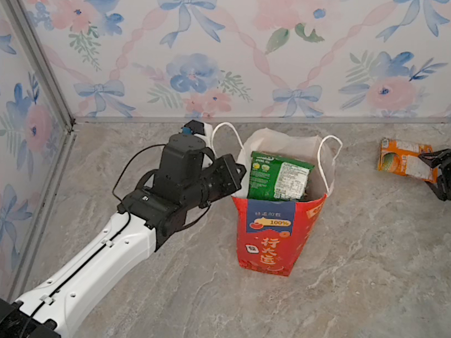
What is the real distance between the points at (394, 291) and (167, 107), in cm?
78.9
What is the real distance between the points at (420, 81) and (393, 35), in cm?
18.7
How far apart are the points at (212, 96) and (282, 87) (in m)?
0.206
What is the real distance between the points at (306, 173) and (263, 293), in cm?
29.4
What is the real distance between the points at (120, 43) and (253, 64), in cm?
35.4
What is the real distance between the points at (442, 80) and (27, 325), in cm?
115.1
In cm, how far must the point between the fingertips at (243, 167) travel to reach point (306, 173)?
12.2
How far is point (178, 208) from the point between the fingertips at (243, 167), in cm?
23.6
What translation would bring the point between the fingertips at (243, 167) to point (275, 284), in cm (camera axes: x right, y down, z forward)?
7.0, 26.1, 10.7
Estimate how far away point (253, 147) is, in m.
0.860
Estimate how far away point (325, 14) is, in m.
1.015
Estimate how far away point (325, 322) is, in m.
0.862
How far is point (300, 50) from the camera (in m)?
1.090
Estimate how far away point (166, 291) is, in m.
0.900
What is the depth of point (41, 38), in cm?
105.3
